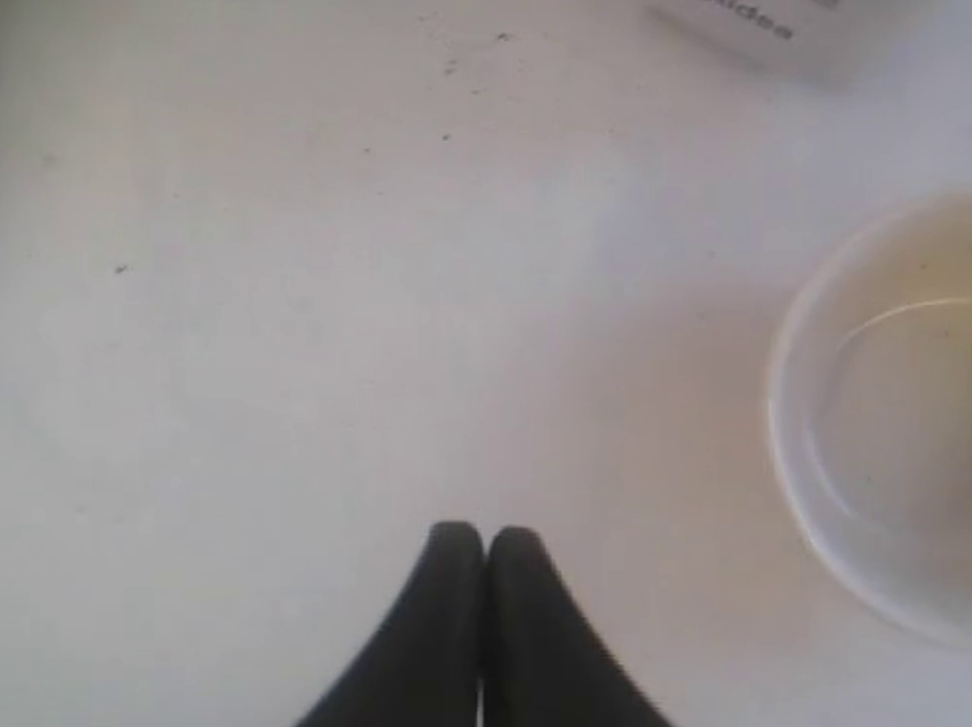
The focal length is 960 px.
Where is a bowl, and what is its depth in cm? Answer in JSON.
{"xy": [959, 421], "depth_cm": 30.2}
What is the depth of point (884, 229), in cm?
27.4
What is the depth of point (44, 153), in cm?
33.0
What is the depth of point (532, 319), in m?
0.315
